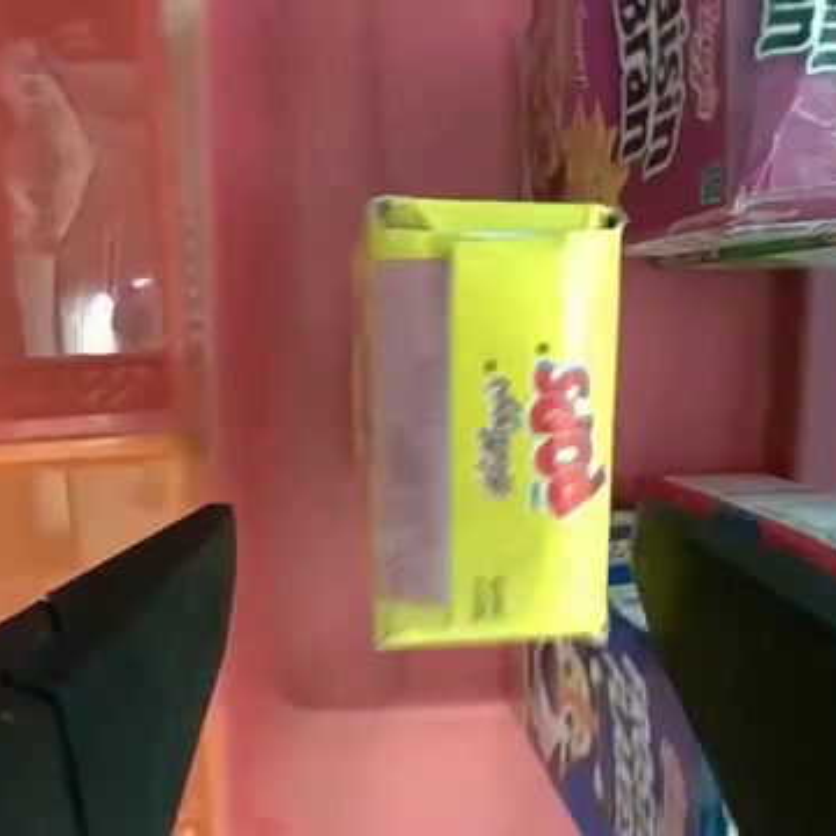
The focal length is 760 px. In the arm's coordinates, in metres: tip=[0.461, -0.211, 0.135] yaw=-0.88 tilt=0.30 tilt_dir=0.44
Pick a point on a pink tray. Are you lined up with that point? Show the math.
Pink tray: pixel (270, 349)
Going straight down, the gripper lands at: (445, 530)
Gap right in the image ≈ -0.036 m
Gap up in the image ≈ 0.031 m
Image right, in the arm's axes = (cos(yaw), sin(yaw)) = (cos(-0.88), sin(-0.88)) = (0.637, -0.771)
Image up, in the arm's axes = (-sin(yaw), cos(yaw)) = (0.771, 0.637)
Move = gap right × image right + gap up × image up = -0.036 × (0.637, -0.771) + 0.031 × (0.771, 0.637) = (0.001, 0.048) m
New position = tip + move = (0.461, -0.211) + (0.001, 0.048) = (0.462, -0.163) m
Distance to move = √(0.001² + 0.048²) = 0.048 m
Lined up (within 0.02 m)? 0.048 ≥ 0.02, so no
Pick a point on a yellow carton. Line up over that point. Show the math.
Yellow carton: pixel (491, 419)
Going straight down, the gripper lands at: (445, 530)
Gap right in the image ≈ 0.006 m
Gap up in the image ≈ 0.017 m
Image right, in the arm's axes = (cos(yaw), sin(yaw)) = (cos(-0.88), sin(-0.88)) = (0.637, -0.771)
Image up, in the arm's axes = (-sin(yaw), cos(yaw)) = (0.771, 0.637)
Move = gap right × image right + gap up × image up = 0.006 × (0.637, -0.771) + 0.017 × (0.771, 0.637) = (0.017, 0.006) m
New position = tip + move = (0.461, -0.211) + (0.017, 0.006) = (0.478, -0.205) m
Distance to move = √(0.017² + 0.006²) = 0.018 m
Already lined up (within 0.02 m)? 0.018 < 0.02, so yes
